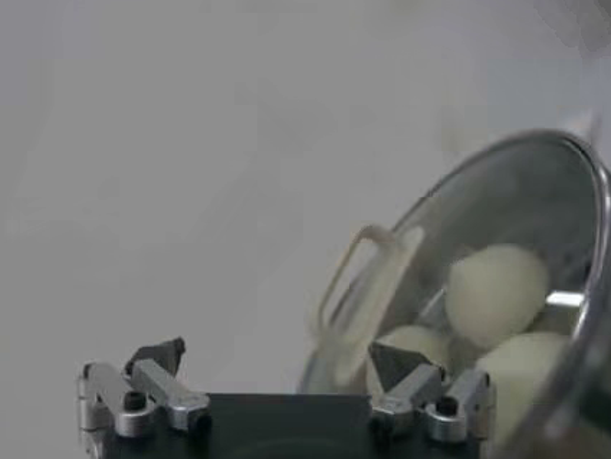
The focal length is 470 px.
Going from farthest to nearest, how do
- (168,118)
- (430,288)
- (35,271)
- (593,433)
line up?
(168,118)
(35,271)
(430,288)
(593,433)

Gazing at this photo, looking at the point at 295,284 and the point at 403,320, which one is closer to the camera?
the point at 403,320

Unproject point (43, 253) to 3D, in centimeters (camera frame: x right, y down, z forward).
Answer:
(-33.6, 3.1, 57.6)

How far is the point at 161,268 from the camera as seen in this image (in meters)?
0.61

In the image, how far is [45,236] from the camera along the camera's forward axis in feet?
1.90

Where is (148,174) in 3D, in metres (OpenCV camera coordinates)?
(-0.211, -0.073, 0.619)

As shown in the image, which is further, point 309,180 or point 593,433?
point 309,180

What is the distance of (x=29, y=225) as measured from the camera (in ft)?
1.89

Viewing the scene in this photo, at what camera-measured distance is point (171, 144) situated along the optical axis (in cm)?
63.1

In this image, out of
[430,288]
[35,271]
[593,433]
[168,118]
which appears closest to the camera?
[593,433]

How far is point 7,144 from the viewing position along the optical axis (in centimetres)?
58.1

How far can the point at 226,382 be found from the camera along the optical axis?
23.88 inches

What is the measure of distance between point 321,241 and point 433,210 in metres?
0.26

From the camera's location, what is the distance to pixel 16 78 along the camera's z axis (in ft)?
1.94

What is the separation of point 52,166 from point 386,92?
469mm

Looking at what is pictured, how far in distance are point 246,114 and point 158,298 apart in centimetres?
27.8

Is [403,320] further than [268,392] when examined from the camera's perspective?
No

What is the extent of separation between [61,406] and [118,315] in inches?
5.08

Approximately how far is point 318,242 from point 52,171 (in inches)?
14.45

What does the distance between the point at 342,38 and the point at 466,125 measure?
0.22 metres

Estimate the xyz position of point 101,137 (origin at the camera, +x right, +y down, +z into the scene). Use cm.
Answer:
(-27.3, -12.3, 60.9)

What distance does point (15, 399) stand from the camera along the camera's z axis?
544 mm

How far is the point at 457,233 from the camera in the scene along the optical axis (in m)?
0.41
